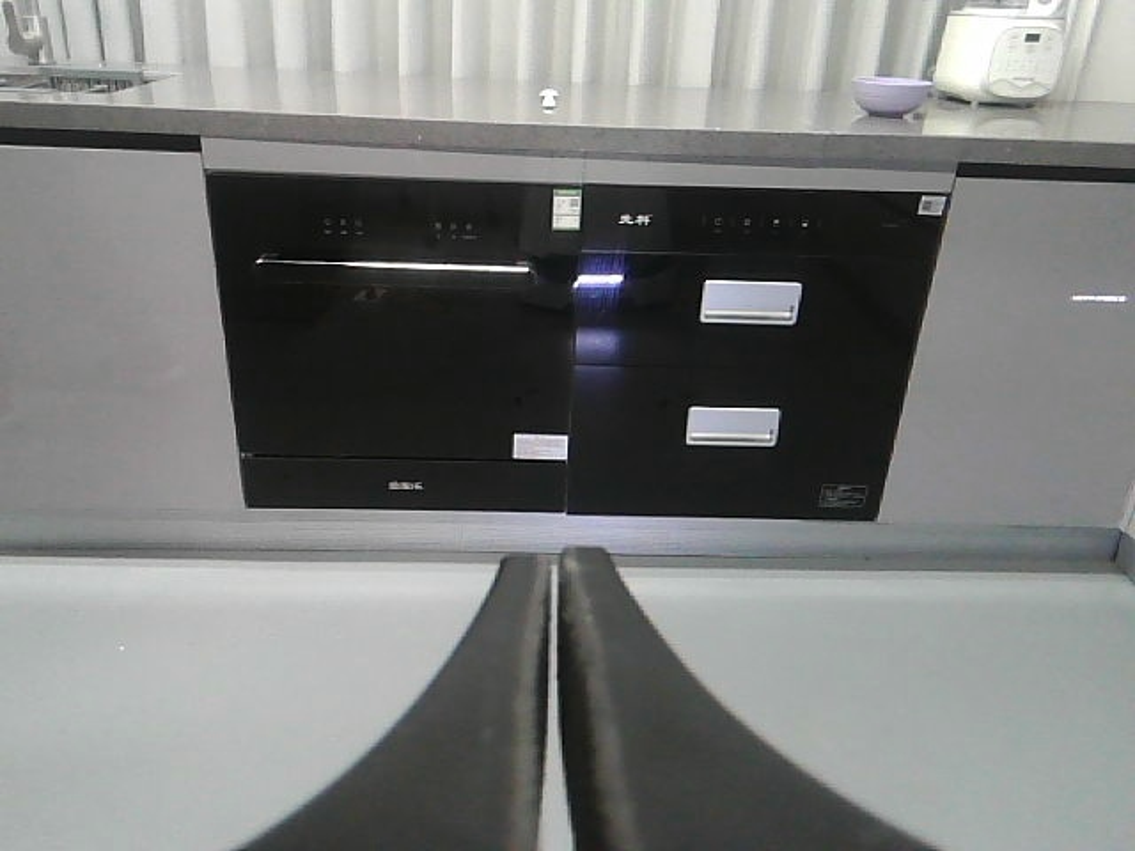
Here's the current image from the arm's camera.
Q: Which side of the white rice cooker do I nudge, right or left, so it ends up closer to the middle of the image?
A: right
Q: Suppose the small lavender bowl located at [889, 93] gets nudged to the left in the picture; would it end up more centred?
A: yes
Q: If the small lavender bowl located at [889, 93] were slid sideways to the nearer side edge of the photo, which edge would it reach, left or right?
A: right
